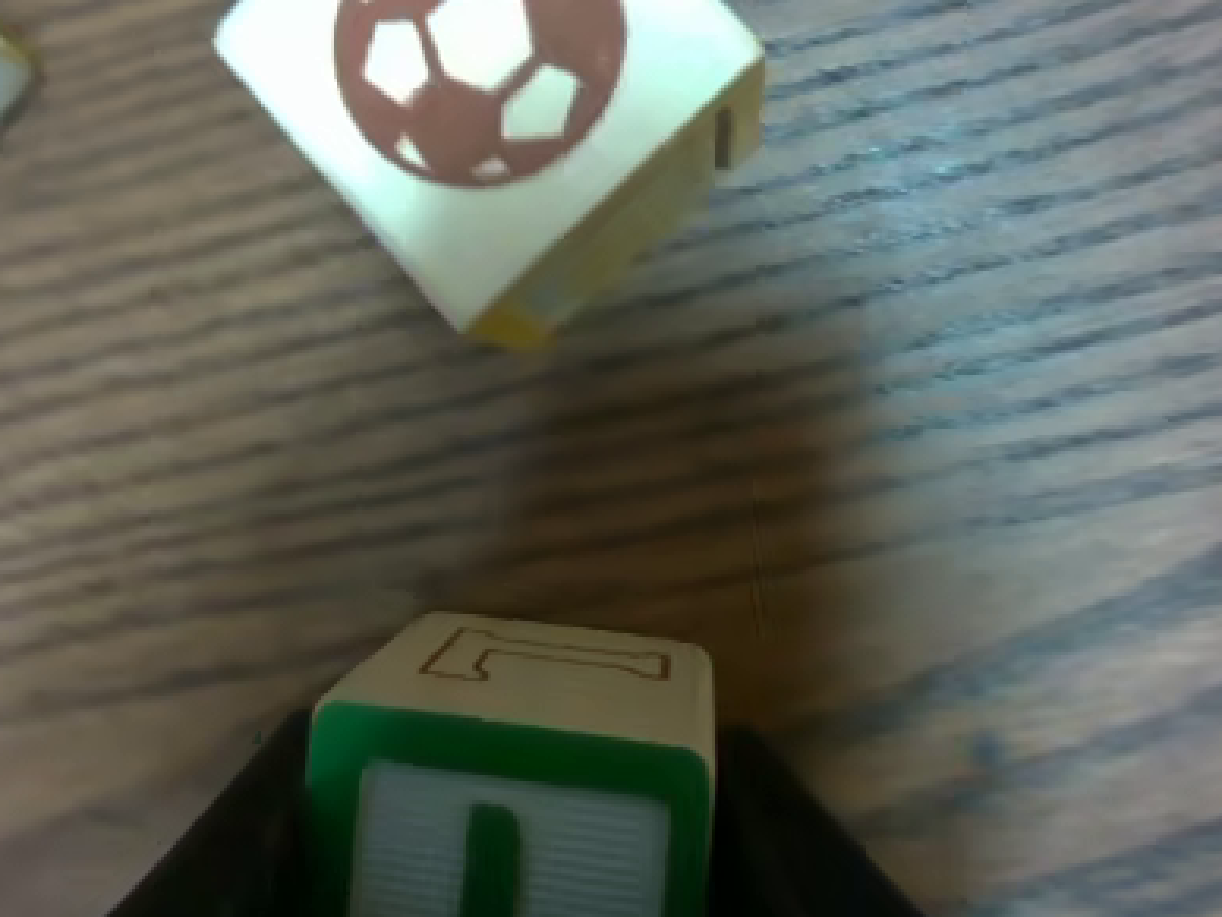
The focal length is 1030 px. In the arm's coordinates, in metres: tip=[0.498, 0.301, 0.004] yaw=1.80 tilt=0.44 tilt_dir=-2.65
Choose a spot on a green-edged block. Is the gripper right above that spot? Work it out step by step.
Green-edged block: pixel (511, 701)
Spot straight below the gripper: (552, 774)
Error right in the image: about -0.001 m
Error up in the image: about 0.013 m
Image right, in the arm's axes = (cos(yaw), sin(yaw)) = (cos(1.80), sin(1.80)) = (-0.227, 0.974)
Image up, in the arm's axes = (-sin(yaw), cos(yaw)) = (-0.974, -0.227)
Move = error right * image right + error up * image up = -0.001 * (-0.227, 0.974) + 0.013 * (-0.974, -0.227) = (-0.012, -0.004) m
Target = tip + move = (0.498, 0.301) + (-0.012, -0.004) = (0.486, 0.297) m
Length of the move = sqrt((-0.012)^2 + (-0.004)^2) = 0.013 m
Lined up (within 0.02 m)? 0.013 < 0.02, so yes
